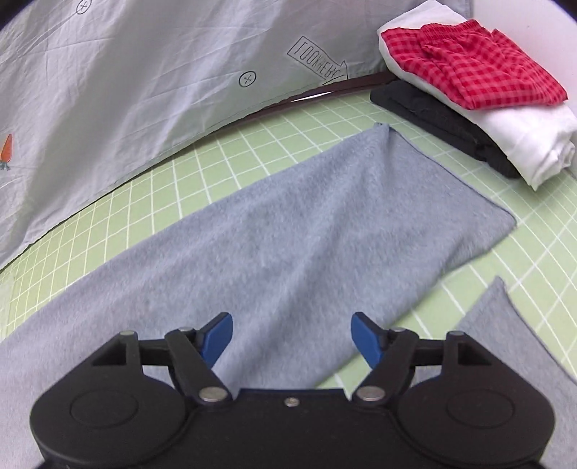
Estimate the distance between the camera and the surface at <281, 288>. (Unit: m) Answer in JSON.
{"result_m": 0.211}
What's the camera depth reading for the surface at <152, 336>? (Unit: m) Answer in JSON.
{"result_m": 0.196}
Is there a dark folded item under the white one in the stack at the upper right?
Yes, a black folded item lies beneath the white one.
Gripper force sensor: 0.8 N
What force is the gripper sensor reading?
0.8 N
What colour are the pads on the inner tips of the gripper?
The pads are blue.
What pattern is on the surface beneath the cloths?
It has a grid of pale lines.
